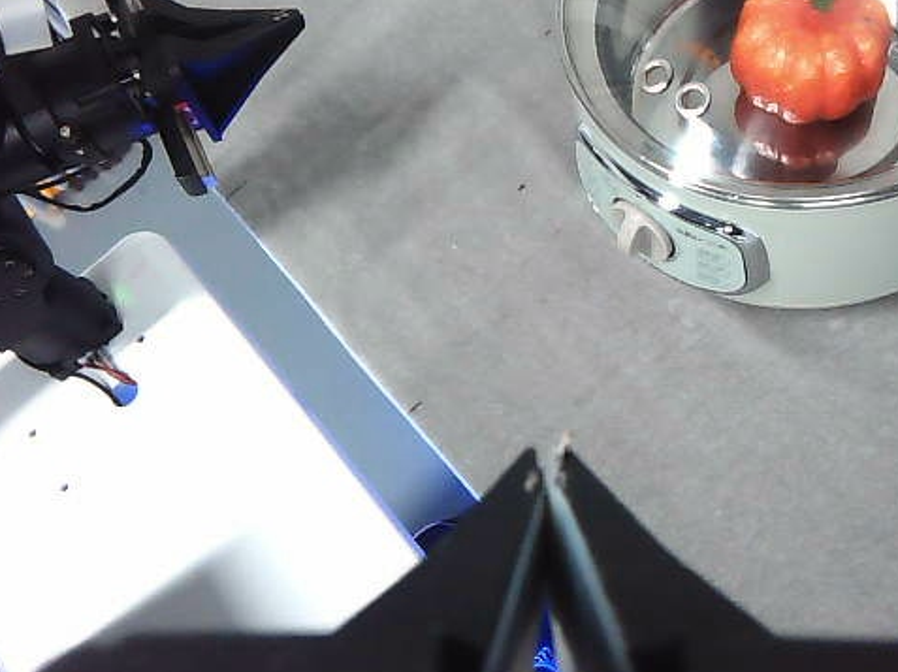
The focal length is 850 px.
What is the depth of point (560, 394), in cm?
49.5
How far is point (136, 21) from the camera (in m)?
0.431
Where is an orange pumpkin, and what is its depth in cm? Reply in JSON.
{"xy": [806, 55], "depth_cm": 42.1}
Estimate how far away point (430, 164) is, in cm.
57.5
